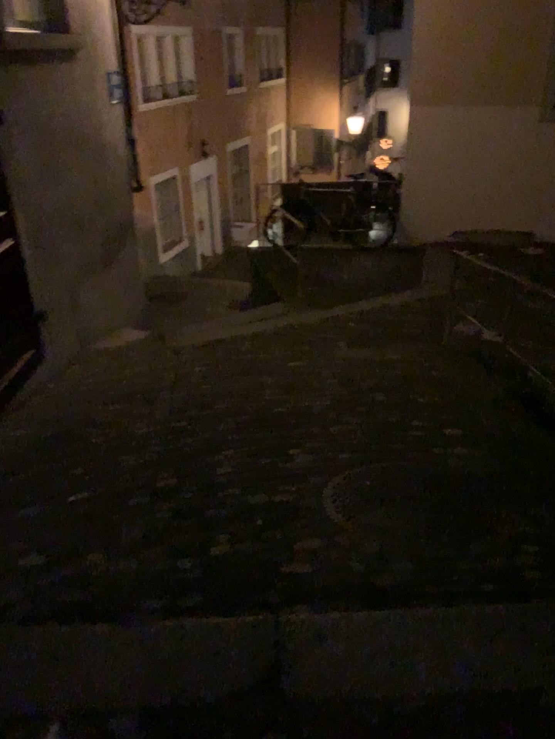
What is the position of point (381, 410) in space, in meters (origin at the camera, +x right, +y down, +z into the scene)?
(0.62, 0.29, 3.66)

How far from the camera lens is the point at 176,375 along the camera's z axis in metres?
4.56

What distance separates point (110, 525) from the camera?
2.52 m

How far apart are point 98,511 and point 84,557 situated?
1.20 ft

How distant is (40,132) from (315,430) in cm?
296

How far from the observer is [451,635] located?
5.72ft

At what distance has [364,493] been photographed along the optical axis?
8.86ft

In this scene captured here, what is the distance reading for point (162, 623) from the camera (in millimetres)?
1837

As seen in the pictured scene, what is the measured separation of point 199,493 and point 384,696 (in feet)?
4.51

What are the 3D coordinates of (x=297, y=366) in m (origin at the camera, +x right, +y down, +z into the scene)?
(0.16, 0.04, 4.64)

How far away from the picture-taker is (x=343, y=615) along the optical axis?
1.85 metres

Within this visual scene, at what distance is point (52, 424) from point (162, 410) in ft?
2.12

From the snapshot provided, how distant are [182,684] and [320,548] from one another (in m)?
0.80

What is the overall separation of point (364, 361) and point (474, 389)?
95 cm

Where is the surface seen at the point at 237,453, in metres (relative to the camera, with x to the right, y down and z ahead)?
(-0.20, 0.47, 3.19)

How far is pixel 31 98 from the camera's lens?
426 cm

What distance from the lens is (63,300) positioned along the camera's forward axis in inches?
189

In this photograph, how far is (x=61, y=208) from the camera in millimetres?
4801
